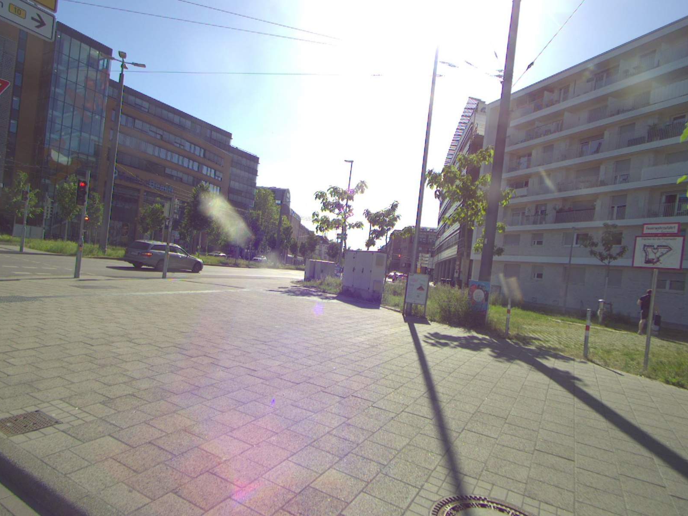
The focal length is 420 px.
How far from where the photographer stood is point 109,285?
41.2 ft

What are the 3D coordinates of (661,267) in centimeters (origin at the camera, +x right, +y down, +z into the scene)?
(573, 17, 802)

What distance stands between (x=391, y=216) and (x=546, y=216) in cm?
1717

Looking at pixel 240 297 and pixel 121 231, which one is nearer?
pixel 240 297

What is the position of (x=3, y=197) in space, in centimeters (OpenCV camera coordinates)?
(-4727, -810, 5643)

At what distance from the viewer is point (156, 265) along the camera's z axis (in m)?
21.8

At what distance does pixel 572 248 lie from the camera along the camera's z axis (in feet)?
127

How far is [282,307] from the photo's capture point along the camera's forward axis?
38.1 ft

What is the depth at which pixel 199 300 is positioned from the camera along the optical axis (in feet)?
36.9

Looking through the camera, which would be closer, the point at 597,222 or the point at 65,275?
the point at 65,275

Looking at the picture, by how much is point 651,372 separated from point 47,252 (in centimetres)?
2905

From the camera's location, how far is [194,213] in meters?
34.5

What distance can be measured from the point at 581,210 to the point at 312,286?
1092 inches

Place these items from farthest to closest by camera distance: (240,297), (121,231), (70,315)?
(121,231) → (240,297) → (70,315)

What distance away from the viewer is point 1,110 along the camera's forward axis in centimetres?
743

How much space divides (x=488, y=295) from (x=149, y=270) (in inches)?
704

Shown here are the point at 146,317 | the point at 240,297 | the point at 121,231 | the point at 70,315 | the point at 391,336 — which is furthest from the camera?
the point at 121,231

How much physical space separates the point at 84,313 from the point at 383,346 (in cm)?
542

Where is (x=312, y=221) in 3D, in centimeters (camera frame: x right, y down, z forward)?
(-182, -201, 2436)

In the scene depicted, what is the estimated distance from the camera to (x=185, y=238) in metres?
74.6

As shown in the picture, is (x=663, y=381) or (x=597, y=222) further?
(x=597, y=222)

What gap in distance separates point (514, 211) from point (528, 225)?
3.81 m

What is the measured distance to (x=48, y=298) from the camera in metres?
8.70
